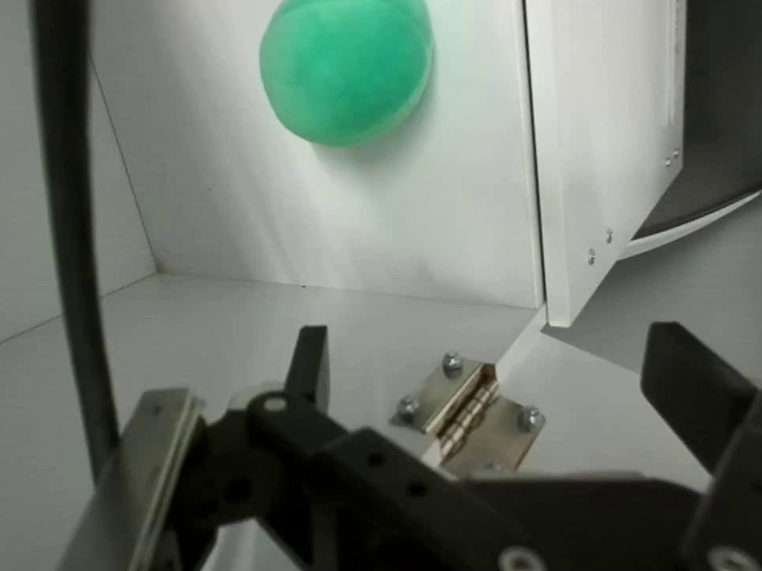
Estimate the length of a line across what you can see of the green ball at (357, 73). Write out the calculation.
Real size ≈ 6.5 cm
Opposite edges: (260, 73), (431, 73)
Apparent size = 431 - 260 = 171 px
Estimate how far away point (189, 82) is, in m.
0.31
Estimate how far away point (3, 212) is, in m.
0.32
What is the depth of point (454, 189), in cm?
24.9
